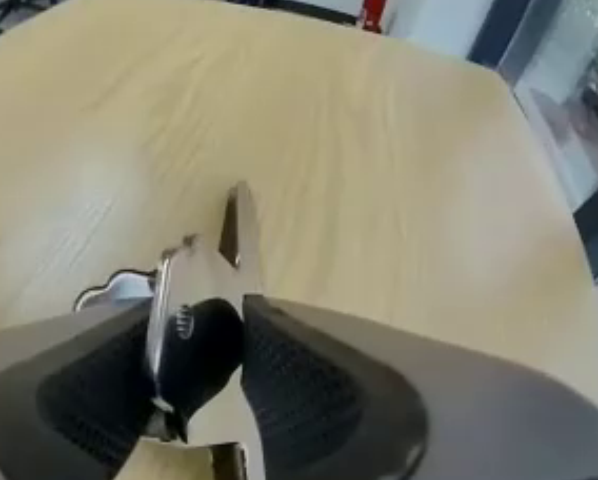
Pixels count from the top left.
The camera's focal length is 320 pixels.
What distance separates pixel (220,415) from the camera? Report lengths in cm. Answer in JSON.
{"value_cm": 14.2}
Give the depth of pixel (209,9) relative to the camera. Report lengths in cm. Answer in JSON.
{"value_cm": 33.2}
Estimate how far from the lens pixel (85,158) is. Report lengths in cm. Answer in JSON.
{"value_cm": 17.9}
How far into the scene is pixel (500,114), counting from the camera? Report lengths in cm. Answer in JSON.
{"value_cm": 33.1}
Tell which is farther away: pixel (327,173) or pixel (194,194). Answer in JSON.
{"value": "pixel (327,173)"}
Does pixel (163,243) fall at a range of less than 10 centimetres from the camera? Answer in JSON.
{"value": false}
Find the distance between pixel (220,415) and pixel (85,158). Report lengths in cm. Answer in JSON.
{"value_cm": 17.5}
